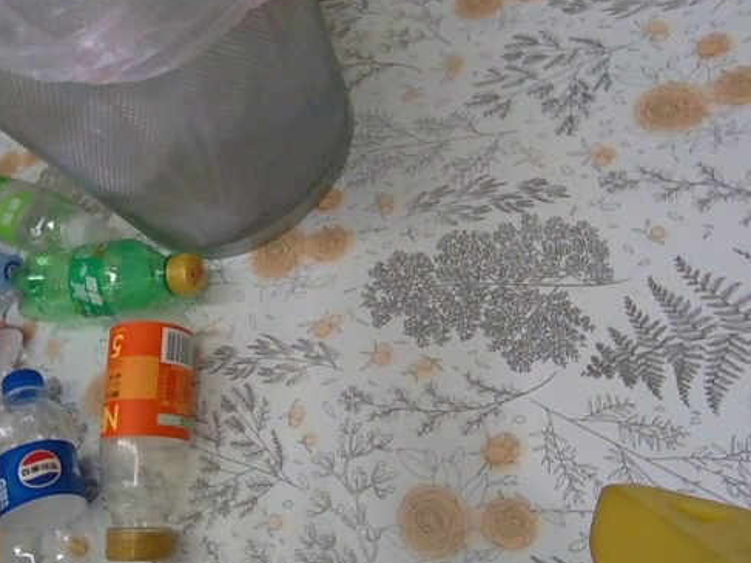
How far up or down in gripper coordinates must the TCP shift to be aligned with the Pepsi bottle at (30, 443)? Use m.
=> 0.193 m down
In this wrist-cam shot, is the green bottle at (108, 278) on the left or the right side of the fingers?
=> left
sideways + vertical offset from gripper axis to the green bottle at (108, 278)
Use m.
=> 0.128 m to the left, then 0.107 m down
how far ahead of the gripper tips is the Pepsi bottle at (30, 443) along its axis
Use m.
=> 0.254 m
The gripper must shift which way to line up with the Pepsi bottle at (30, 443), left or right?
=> left
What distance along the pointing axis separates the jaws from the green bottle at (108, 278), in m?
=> 0.333 m
